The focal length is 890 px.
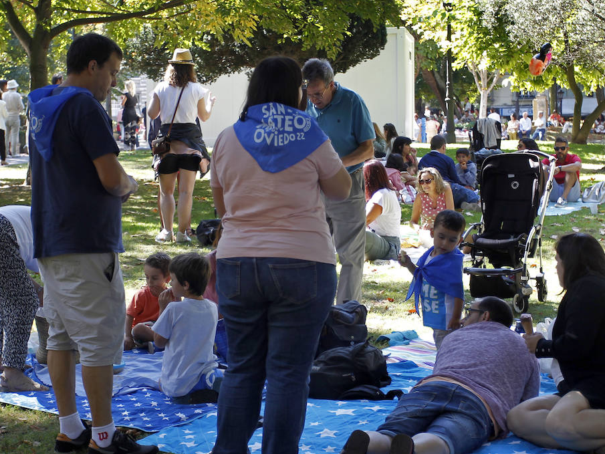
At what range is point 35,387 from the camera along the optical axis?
5.62 m

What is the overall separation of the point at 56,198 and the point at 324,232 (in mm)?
1342

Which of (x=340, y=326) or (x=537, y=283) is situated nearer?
(x=340, y=326)

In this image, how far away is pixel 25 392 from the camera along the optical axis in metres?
5.56

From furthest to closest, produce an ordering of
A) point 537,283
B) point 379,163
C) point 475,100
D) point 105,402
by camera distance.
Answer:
point 475,100 > point 379,163 > point 537,283 > point 105,402

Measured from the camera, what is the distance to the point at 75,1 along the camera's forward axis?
17.0 meters

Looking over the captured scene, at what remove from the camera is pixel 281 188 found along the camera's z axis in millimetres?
3716

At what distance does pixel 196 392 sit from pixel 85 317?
140cm

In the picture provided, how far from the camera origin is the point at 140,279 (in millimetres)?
8745

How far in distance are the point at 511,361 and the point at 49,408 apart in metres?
2.67

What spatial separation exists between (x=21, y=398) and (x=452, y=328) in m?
2.94

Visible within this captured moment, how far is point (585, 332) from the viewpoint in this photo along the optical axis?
4.46 metres

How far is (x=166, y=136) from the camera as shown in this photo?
10.1 metres

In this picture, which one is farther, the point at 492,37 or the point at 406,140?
the point at 492,37

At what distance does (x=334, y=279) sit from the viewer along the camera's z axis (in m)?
3.83

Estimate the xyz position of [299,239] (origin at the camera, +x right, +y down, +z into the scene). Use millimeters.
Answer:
(-14, 50, 3696)

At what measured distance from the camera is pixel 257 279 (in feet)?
12.0

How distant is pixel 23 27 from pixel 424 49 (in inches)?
1190

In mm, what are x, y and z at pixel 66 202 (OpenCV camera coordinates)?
(-1124, -118, 4185)

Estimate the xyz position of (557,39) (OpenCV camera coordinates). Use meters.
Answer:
(6.72, -4.98, 24.07)

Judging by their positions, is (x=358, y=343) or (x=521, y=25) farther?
(x=521, y=25)

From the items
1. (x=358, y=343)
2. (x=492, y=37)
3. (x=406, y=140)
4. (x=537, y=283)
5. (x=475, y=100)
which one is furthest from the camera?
(x=475, y=100)

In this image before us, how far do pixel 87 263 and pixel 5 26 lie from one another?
15.5 meters
